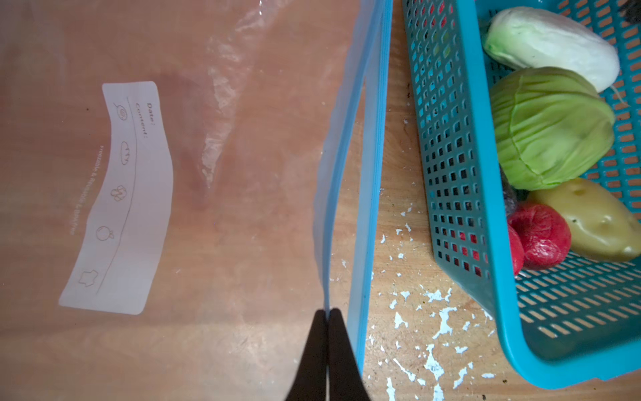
I want to know how far pixel (457, 110) is from the camera. Use cm.

16.6 centimetres

Tell me: the basket @ (451, 174) or pixel (549, 354), which is nearer the camera?

pixel (549, 354)

How far does the camera sit from the bag @ (208, 208)? Use cm.

19.8 centimetres

Pixel (437, 337) — depth? Use cm.

22.8 centimetres

